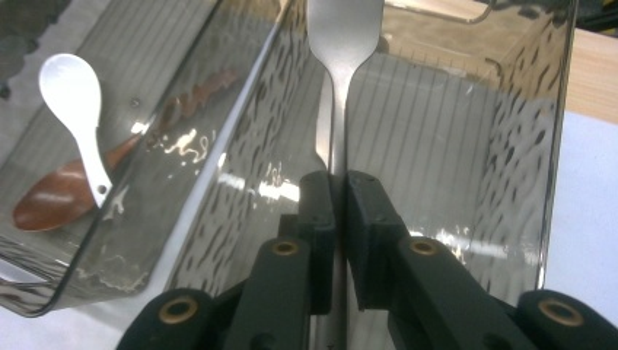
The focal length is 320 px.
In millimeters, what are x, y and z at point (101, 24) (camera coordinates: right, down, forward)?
(-178, -129, 269)

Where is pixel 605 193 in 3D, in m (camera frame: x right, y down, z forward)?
(0.204, 0.012, 0.217)

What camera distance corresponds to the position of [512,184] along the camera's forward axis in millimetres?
179

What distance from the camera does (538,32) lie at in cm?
20.4

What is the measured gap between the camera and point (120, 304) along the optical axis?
0.212 meters

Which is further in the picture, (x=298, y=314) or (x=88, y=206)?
(x=88, y=206)

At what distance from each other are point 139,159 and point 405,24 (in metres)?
0.207

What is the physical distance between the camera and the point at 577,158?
0.224 meters

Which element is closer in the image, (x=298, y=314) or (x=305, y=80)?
(x=298, y=314)

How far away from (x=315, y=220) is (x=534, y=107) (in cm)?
17.2

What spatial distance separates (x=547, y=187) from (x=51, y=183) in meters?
0.292

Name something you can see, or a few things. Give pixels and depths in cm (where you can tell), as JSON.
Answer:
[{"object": "silver metal utensil", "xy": [343, 43]}, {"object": "white spoon", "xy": [77, 102], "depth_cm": 23.5}, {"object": "brown spoon", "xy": [57, 194], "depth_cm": 20.9}]

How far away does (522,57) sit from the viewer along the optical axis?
0.216 meters

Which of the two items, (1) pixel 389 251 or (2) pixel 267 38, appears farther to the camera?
(2) pixel 267 38

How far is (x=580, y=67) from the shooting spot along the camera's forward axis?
24.2cm

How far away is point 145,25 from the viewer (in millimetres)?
269

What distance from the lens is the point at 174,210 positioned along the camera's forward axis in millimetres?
213

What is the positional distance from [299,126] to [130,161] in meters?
0.120
